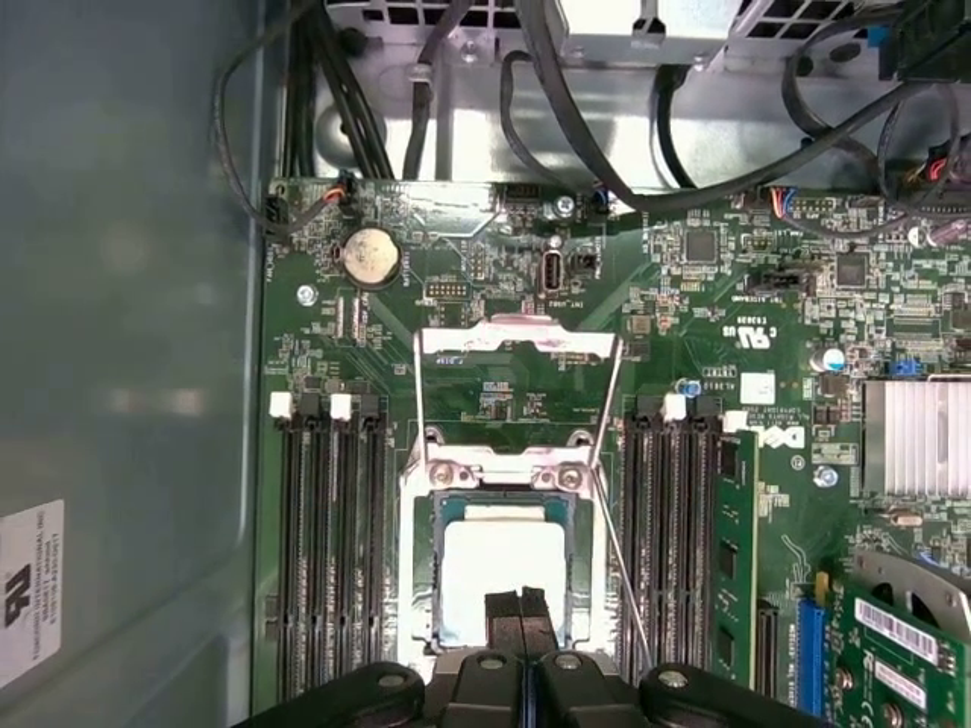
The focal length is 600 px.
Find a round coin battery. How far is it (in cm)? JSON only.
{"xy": [367, 258], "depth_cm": 21.7}
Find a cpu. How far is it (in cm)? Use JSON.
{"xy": [499, 574], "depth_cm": 21.1}
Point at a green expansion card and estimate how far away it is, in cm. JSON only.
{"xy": [895, 639], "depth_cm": 17.8}
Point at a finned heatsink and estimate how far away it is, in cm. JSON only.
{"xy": [918, 437], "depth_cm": 21.3}
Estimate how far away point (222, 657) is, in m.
0.199
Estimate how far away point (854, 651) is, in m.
0.195
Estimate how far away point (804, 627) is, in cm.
22.0
